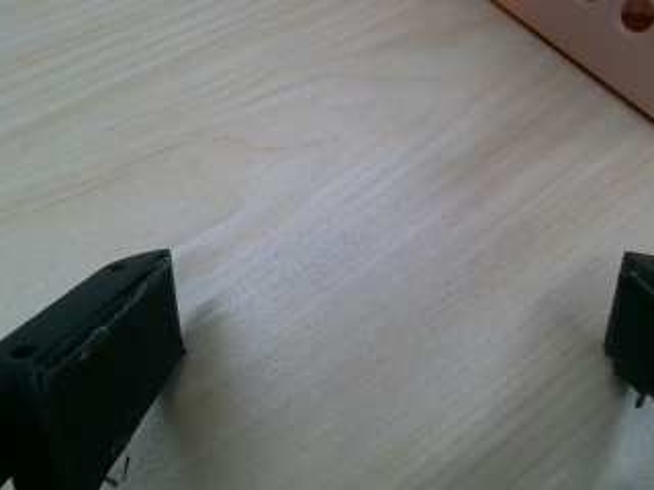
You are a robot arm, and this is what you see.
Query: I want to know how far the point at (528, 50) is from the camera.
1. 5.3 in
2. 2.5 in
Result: 1
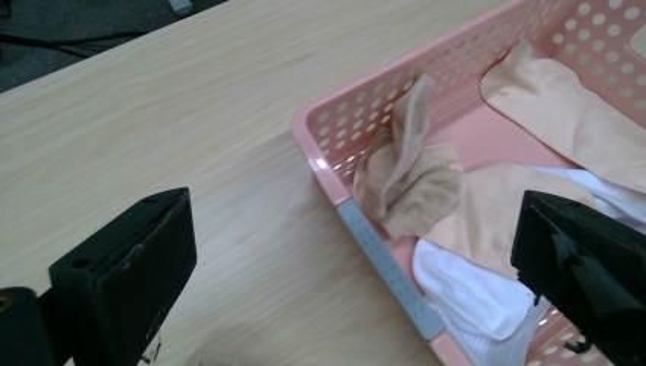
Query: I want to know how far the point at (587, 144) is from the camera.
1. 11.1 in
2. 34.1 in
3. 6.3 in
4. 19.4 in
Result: 1
